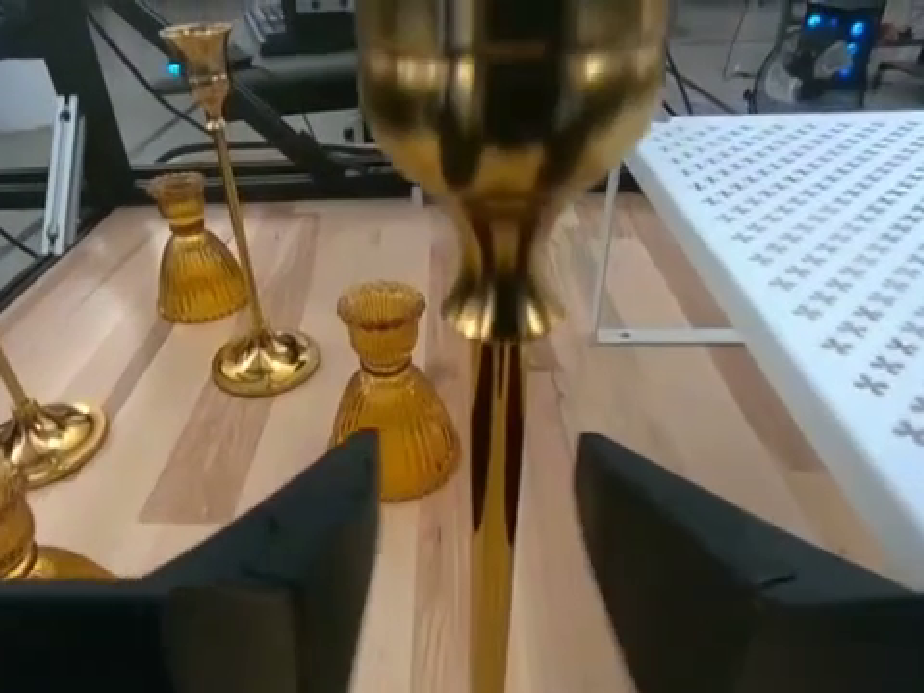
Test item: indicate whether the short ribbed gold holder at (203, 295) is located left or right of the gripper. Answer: left
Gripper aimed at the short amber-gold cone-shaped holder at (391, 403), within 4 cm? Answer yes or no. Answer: no
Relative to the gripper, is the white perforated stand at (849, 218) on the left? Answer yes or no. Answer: no
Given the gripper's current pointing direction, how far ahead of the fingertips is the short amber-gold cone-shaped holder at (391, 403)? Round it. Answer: approx. 17 cm
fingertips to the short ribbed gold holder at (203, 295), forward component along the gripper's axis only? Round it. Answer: approx. 33 cm
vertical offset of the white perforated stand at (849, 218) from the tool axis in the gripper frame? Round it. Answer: up: 2 cm
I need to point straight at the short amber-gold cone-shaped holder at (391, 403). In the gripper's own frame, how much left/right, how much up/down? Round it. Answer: left: 2 cm and down: 7 cm
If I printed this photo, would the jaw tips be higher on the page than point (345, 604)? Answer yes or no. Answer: yes
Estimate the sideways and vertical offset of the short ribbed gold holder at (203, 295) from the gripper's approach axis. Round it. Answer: left: 16 cm and down: 6 cm
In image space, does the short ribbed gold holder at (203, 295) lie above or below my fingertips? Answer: above
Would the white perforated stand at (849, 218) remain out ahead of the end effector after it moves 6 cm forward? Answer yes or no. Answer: yes
